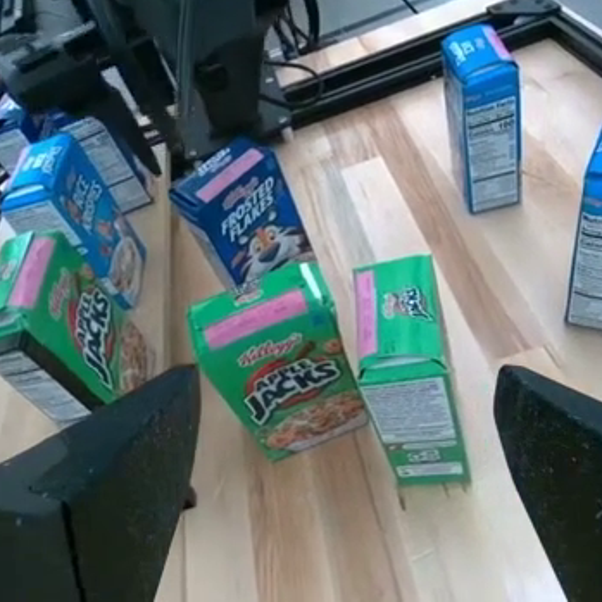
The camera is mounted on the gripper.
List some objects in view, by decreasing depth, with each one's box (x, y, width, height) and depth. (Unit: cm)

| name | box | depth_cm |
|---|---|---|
| blue cereal box | [171, 138, 143, 148] | 39.9 |
| blue cereal box | [442, 26, 79, 188] | 38.1 |
| blue cereal box | [0, 133, 147, 176] | 36.6 |
| green cereal box | [188, 262, 179, 199] | 29.5 |
| green cereal box | [354, 255, 117, 230] | 25.1 |

